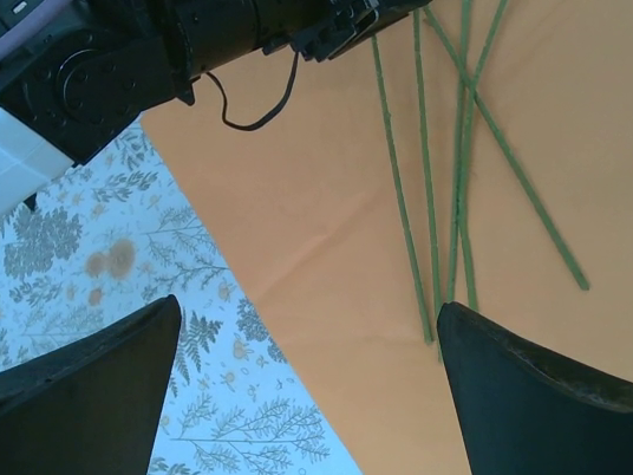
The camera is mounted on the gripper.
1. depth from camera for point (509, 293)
34 cm
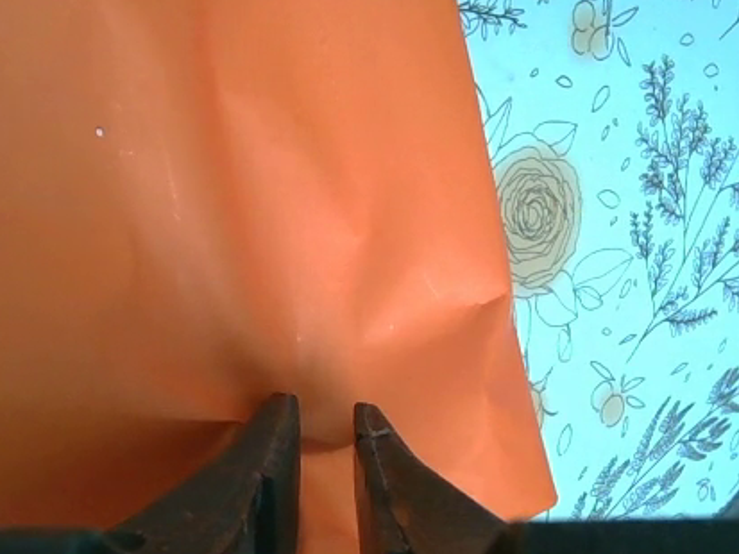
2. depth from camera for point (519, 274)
19 cm
